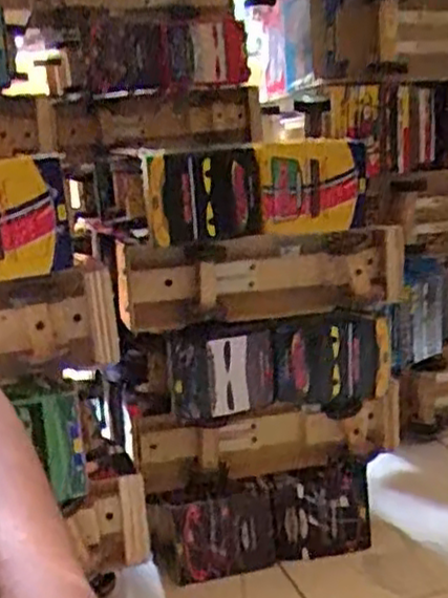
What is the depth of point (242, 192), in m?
0.863
